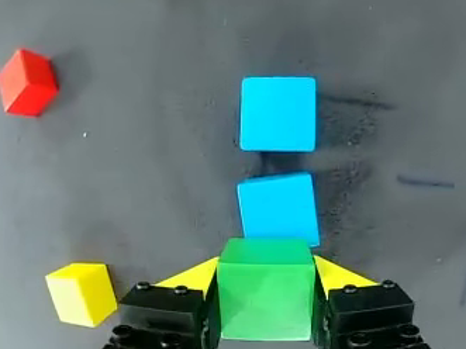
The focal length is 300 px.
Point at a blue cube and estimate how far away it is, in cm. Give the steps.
Pixel: (278, 110)
Edge pixels: (241, 114), (316, 114)
Span in the image = 316 - 241 = 75 px
Actual span ≈ 3.0 cm
Depth = focal length * actual span / span in the image = 300 * 3.0 / 75 = 12.0 cm
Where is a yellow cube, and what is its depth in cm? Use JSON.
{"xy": [80, 290], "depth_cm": 12.2}
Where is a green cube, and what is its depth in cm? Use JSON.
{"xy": [265, 275], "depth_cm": 8.4}
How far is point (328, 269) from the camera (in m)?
0.088
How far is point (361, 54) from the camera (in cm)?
14.5
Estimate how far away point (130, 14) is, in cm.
15.2
